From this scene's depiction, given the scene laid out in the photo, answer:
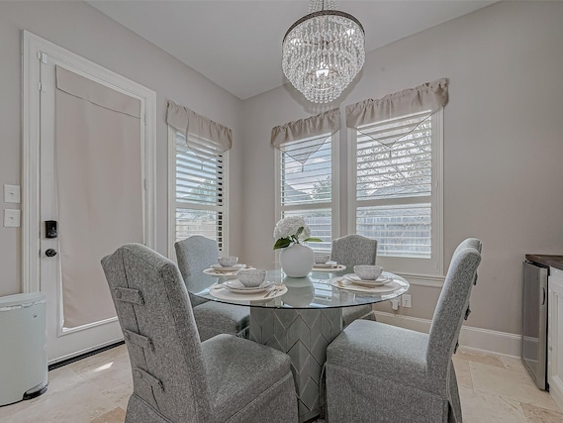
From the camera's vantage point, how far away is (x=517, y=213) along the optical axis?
226cm

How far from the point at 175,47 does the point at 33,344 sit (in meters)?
2.83

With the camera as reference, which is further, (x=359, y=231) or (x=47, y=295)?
(x=359, y=231)

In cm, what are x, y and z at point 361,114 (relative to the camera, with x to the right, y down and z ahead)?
(84, -102, 296)

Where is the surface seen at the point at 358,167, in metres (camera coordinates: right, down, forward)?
(0.83, -0.47, 3.03)

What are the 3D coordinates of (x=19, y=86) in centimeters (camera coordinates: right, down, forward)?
(-185, -88, 193)

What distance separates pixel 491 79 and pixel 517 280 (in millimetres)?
1663

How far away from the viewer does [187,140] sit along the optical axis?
3151 mm

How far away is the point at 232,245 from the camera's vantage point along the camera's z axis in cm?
378

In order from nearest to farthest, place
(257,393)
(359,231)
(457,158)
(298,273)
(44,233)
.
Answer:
(257,393) < (298,273) < (44,233) < (457,158) < (359,231)

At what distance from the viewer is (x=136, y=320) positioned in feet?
3.17

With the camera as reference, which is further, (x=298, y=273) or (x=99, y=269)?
(x=99, y=269)

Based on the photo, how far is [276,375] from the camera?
3.83 ft

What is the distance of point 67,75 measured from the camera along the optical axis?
2.17 m

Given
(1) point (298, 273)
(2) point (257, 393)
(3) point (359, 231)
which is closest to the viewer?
(2) point (257, 393)

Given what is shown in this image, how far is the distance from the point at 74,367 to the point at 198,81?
306 centimetres

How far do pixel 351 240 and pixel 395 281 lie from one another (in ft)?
2.76

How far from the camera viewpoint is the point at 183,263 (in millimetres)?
2124

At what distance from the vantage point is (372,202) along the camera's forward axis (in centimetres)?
292

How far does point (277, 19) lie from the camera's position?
251cm

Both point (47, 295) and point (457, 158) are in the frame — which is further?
point (457, 158)

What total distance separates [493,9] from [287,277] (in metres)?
2.81

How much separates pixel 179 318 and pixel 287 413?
71 centimetres
